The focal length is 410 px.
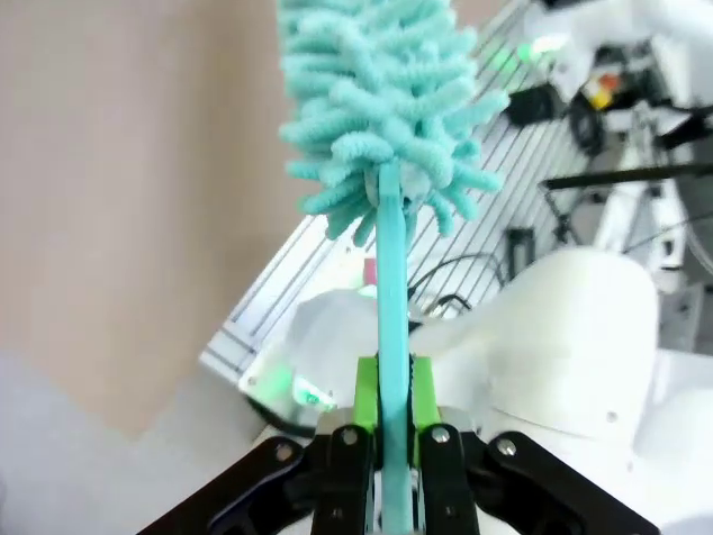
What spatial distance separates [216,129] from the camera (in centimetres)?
32.4

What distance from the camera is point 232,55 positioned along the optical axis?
12.81 inches

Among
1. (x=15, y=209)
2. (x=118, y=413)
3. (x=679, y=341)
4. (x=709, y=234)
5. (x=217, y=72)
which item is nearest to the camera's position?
(x=15, y=209)

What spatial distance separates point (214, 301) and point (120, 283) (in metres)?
0.081

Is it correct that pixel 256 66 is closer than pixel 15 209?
No

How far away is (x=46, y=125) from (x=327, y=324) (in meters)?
0.368

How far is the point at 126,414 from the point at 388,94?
0.321m

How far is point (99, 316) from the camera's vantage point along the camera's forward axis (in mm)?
280

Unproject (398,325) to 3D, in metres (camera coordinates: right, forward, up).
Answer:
(0.013, 0.126, -0.018)

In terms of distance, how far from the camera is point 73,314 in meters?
0.268

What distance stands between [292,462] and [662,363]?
23.61 inches

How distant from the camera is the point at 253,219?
34.6 cm

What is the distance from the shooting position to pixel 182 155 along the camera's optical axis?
310 mm

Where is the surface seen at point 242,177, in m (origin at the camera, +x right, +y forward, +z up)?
(-0.099, 0.339, 0.079)

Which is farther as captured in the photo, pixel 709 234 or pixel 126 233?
pixel 709 234

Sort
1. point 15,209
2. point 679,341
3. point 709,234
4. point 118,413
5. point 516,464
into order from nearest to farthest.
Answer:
point 516,464 < point 15,209 < point 118,413 < point 679,341 < point 709,234

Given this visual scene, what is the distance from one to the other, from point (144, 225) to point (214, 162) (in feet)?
0.260

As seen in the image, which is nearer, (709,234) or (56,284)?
(56,284)

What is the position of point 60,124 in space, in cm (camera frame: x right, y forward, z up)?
(-23.7, 25.2, 11.6)

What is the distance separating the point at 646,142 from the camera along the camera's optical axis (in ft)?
2.997

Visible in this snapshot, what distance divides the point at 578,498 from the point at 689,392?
553mm

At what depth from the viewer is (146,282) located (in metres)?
0.300

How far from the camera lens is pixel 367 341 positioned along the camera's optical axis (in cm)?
43.1
